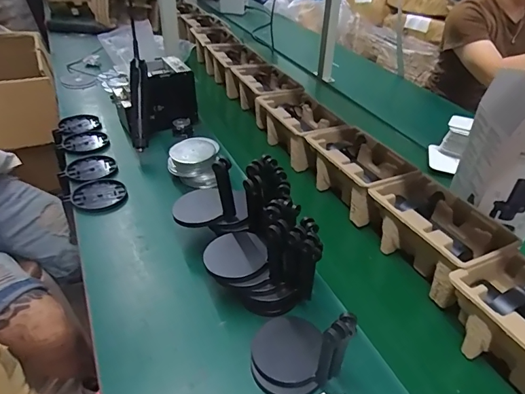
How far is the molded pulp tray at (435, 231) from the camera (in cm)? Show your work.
Endpoints: (369, 190), (520, 243)
Actual span: about 28.6 cm
Span in pixels = sqrt((520 - 369)^2 + (243 - 190)^2) = 160 px
Focal length: about 390 px
Depth = focal length * actual span / span in pixels = 390 * 28.6 / 160 = 69.7 cm
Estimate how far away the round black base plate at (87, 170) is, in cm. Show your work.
Endpoints: (63, 173), (116, 163)
Actual span: about 11.8 cm
Span in pixels = sqrt((116 - 63)^2 + (173 - 163)^2) = 54 px
Depth = focal length * actual span / span in pixels = 390 * 11.8 / 54 = 85.2 cm
